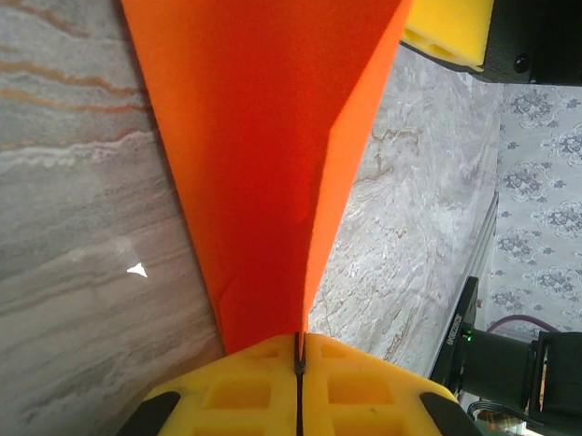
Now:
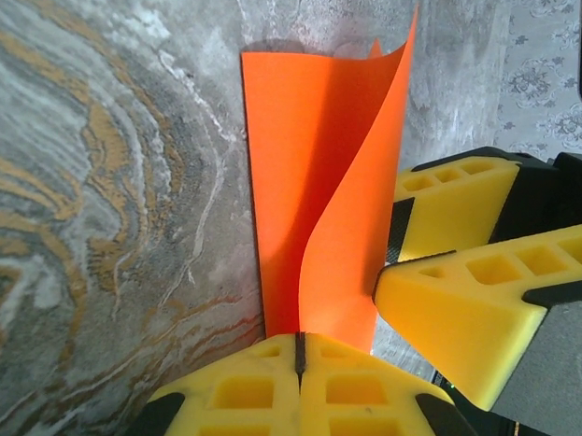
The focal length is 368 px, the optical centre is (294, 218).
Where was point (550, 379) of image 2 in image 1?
out of view
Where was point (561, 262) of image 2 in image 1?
out of view
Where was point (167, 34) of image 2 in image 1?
out of view
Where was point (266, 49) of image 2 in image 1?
out of view
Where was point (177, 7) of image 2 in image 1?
out of view
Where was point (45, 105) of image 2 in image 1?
out of view
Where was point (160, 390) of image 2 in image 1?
on the gripper
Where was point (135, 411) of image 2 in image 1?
on the gripper
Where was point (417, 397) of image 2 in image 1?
on the gripper
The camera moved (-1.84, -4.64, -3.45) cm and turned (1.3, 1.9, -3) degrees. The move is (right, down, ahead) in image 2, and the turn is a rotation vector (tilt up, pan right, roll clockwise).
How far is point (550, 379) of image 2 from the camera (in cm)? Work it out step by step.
Match in image 1: out of view, so can't triangulate
Estimated depth ≈ 9.0 cm
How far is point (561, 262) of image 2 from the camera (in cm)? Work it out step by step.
Match in image 1: out of view, so can't triangulate
Estimated depth ≈ 8.9 cm
